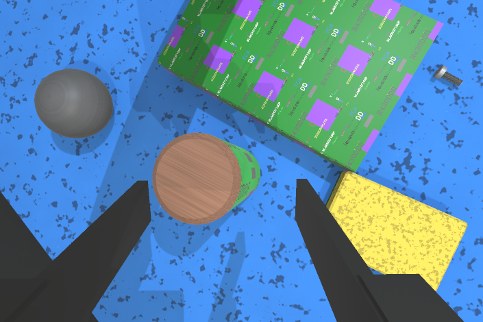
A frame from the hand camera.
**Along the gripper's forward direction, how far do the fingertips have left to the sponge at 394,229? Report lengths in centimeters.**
roughly 7.5 centimeters

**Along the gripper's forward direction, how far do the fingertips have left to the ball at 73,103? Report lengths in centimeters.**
roughly 11.5 centimeters

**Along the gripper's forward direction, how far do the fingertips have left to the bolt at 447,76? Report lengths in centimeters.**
roughly 12.3 centimeters

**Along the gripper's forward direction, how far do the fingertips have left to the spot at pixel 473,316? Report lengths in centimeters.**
roughly 6.9 centimeters

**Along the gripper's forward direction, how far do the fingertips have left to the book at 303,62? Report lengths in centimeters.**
roughly 11.8 centimeters

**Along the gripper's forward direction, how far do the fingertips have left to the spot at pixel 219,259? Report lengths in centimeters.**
roughly 11.4 centimeters

